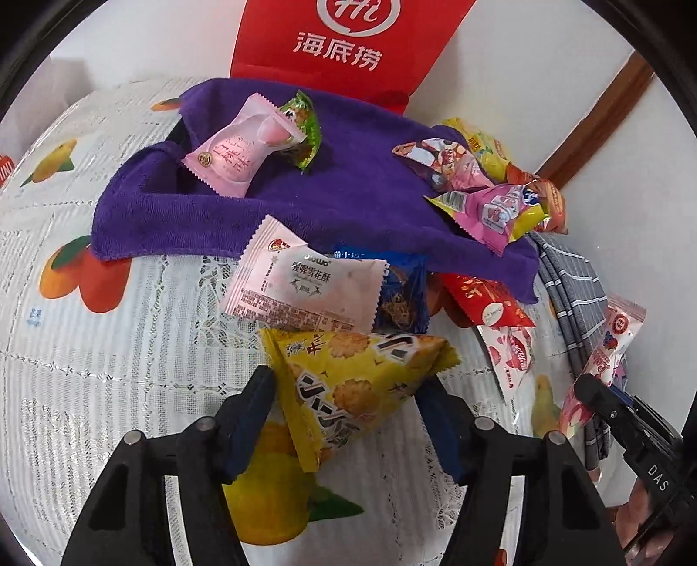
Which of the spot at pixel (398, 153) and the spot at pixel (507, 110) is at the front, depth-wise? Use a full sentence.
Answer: Between the spot at pixel (398, 153) and the spot at pixel (507, 110), the lens is nearest to the spot at pixel (398, 153).
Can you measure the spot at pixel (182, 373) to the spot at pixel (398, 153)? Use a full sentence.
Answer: A string stretched from the spot at pixel (182, 373) to the spot at pixel (398, 153) would measure 0.274 metres.
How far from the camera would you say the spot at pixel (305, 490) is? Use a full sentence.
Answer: From the lens, the spot at pixel (305, 490) is about 0.105 metres away.
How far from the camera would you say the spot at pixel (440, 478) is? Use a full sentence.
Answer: The estimated depth of the spot at pixel (440, 478) from the camera is 0.129 metres.
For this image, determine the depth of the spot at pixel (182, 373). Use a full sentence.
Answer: The depth of the spot at pixel (182, 373) is 0.111 metres.
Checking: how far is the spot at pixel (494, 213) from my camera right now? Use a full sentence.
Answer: The estimated depth of the spot at pixel (494, 213) from the camera is 0.180 metres.
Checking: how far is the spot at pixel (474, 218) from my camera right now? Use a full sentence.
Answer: Measured from the camera, the spot at pixel (474, 218) is 0.198 metres away.
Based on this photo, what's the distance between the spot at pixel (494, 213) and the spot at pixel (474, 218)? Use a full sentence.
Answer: The estimated distance from the spot at pixel (474, 218) to the spot at pixel (494, 213) is 0.021 metres.
